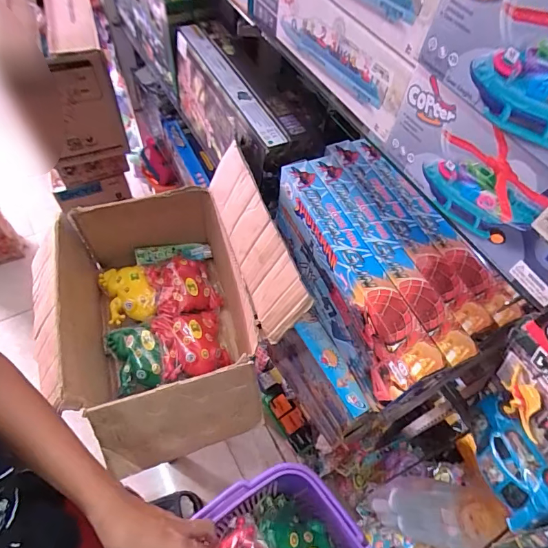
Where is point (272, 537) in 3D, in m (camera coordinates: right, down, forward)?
(-0.001, 0.380, 0.566)

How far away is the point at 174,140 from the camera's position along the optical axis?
1211mm

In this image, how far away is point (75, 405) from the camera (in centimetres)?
61.6

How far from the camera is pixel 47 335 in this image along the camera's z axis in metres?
0.680

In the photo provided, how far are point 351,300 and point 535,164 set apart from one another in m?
0.350

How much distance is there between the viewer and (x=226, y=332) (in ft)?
3.015

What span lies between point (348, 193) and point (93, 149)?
3.245 feet

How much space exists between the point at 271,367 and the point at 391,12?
3.768ft

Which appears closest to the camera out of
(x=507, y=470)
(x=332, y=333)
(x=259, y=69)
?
(x=507, y=470)

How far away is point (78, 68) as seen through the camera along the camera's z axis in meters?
1.080

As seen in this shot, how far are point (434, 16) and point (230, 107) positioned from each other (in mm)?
513

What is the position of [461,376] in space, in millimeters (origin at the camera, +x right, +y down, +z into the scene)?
(452, 246, 944)

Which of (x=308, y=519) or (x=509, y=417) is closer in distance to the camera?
(x=509, y=417)

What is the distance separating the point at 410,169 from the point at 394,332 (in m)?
0.232

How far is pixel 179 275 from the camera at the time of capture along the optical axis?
0.914 metres

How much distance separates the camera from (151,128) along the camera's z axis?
156.3 cm

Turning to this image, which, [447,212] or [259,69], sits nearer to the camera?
[447,212]

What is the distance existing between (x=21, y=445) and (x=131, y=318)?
461mm

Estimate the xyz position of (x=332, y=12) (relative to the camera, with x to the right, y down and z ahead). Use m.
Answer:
(0.060, -0.272, 0.408)

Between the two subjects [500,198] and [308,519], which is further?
[308,519]

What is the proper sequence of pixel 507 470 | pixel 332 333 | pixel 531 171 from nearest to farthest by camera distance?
pixel 531 171 → pixel 507 470 → pixel 332 333

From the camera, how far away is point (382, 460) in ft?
3.934

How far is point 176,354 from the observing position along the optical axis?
0.808m
